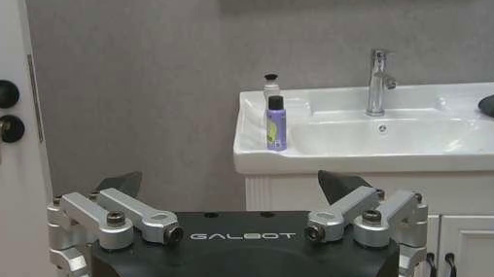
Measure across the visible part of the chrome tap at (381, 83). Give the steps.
Real size ≈ 18.9 cm
Edges: (379, 115), (385, 50)
Size in the image = √((385 - 379)² + (115 - 50)²) = 65 px
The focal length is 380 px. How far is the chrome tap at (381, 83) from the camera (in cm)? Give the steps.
Depth = focal length × real size / size in the image = 380 × 18.9 / 65 = 110.5 cm
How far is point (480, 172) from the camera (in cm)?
71.7
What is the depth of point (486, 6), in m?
1.095
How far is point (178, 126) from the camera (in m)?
1.262
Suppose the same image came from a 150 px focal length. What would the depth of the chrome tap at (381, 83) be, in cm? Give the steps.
Depth = focal length × real size / size in the image = 150 × 18.9 / 65 = 43.6 cm
